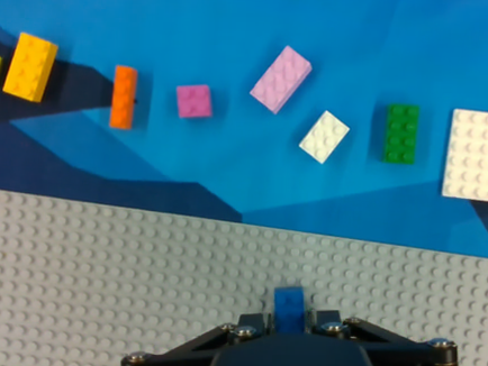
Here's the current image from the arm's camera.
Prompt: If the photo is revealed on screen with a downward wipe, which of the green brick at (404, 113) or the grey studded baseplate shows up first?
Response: The green brick

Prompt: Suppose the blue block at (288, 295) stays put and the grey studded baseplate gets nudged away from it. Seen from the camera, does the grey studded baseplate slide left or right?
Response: Left

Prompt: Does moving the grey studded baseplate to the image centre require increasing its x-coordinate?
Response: Yes

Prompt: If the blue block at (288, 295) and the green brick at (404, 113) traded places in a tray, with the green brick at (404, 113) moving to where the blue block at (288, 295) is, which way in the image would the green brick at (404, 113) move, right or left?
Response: Left

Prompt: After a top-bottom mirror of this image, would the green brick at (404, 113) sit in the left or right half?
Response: Right

